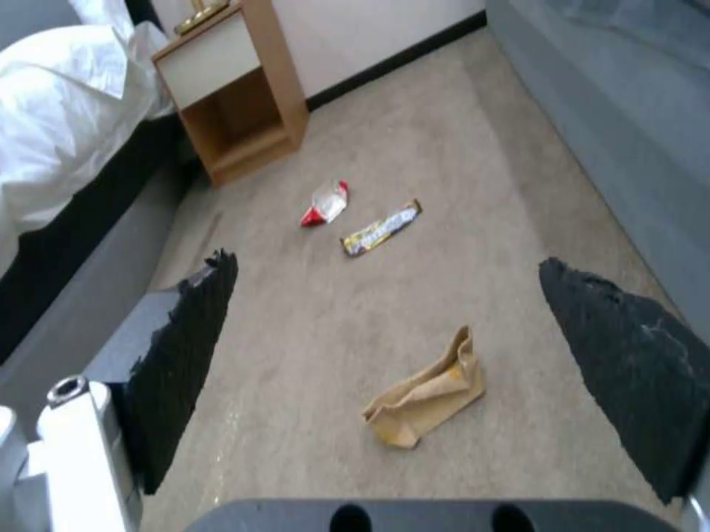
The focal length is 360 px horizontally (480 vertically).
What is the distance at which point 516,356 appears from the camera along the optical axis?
54.8cm

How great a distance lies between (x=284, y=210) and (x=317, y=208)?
20.6 centimetres

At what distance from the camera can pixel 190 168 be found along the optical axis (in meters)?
1.781

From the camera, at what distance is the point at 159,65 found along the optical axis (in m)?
1.323

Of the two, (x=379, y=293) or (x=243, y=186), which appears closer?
(x=379, y=293)

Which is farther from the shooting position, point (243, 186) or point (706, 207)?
point (243, 186)

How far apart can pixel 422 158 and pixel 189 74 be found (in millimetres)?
918

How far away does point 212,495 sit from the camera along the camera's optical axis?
609 mm

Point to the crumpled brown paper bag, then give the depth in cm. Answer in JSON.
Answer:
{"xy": [426, 391], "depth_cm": 51.4}

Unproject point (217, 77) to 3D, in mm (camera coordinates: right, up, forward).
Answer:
(-516, 530, 1330)

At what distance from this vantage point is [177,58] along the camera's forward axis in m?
1.307

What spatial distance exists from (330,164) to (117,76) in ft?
2.239

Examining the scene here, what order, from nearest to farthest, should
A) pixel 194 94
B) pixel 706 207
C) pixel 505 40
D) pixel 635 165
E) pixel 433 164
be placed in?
1. pixel 706 207
2. pixel 635 165
3. pixel 433 164
4. pixel 505 40
5. pixel 194 94

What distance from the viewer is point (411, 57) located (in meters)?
1.570

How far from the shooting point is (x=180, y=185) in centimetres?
163.8

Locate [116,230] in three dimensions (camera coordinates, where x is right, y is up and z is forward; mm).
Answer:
(-762, 88, 1136)

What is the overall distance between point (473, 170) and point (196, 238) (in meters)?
0.981

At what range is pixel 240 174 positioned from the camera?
1.521m
